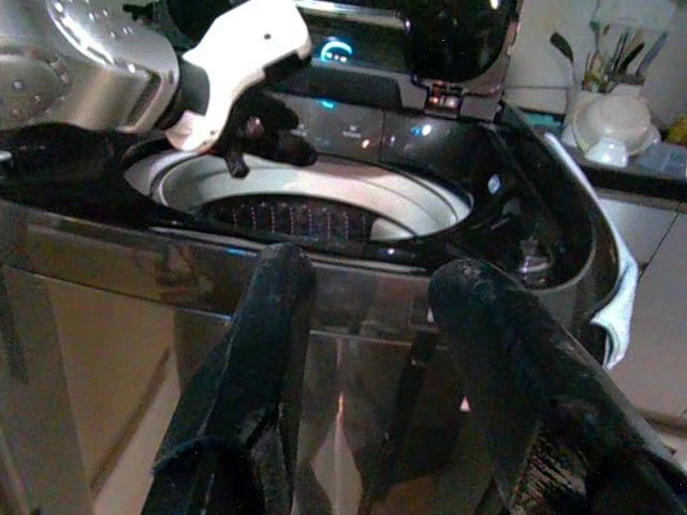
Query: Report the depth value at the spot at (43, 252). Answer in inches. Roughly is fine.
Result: 11 inches.
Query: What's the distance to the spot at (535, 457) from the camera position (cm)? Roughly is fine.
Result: Approximately 6 centimetres.
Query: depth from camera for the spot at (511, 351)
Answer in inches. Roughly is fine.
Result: Roughly 3 inches from the viewpoint.
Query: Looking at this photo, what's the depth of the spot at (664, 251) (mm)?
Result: It's about 819 millimetres away.
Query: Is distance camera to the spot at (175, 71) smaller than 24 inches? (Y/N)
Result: Y
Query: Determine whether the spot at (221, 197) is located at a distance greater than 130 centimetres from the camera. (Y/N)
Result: N
